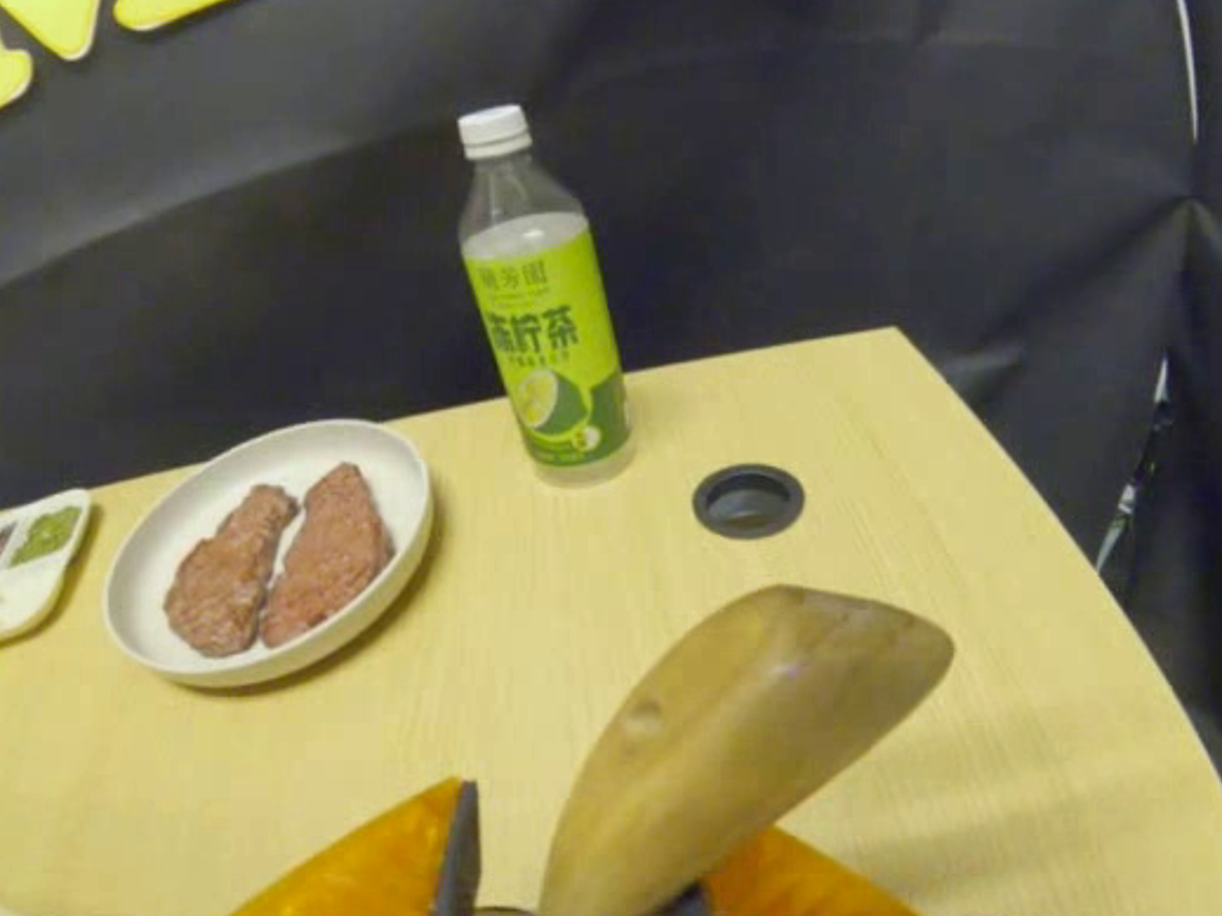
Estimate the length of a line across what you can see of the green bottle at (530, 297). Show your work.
Actual span ≈ 5.9 cm
Edge pixels: (481, 310), (600, 280)
Apparent span = √((600 - 481)² + (310 - 280)²) = 123 px
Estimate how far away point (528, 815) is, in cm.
26.0
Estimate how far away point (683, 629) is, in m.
0.313
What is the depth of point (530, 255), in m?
0.328
